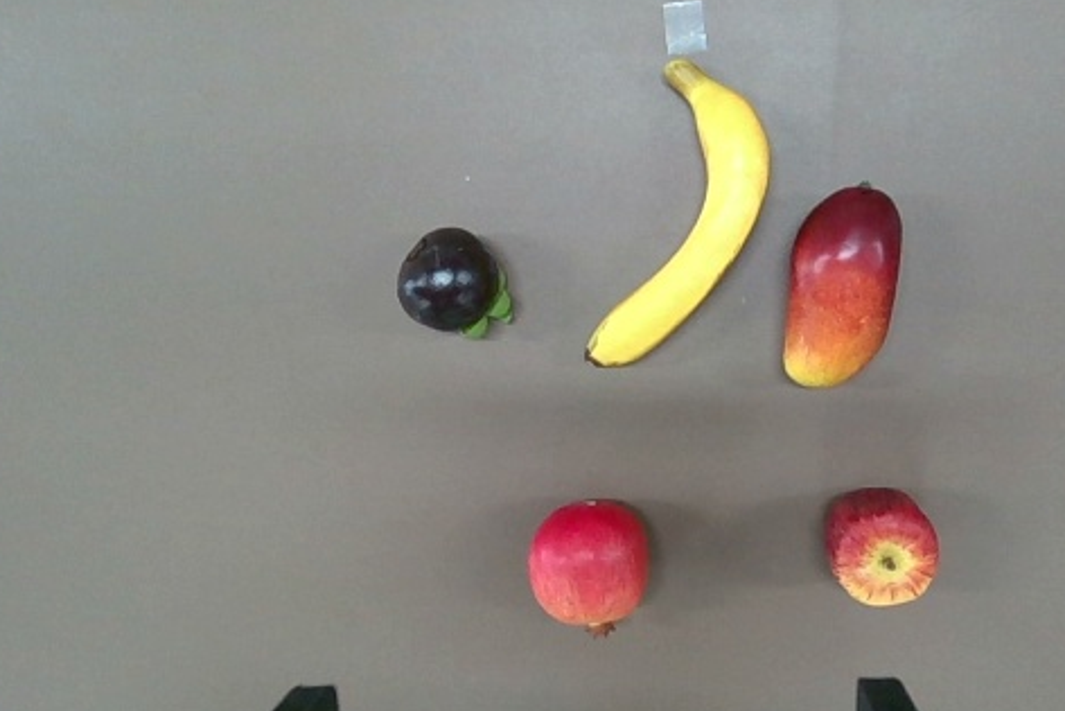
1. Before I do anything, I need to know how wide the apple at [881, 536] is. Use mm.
65 millimeters wide.
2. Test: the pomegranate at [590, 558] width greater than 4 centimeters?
yes
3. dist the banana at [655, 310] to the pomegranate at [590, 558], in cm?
approx 15.5 centimeters
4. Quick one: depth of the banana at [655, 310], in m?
The depth is 0.527 meters.
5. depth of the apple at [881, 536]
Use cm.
That's 51.9 centimeters.
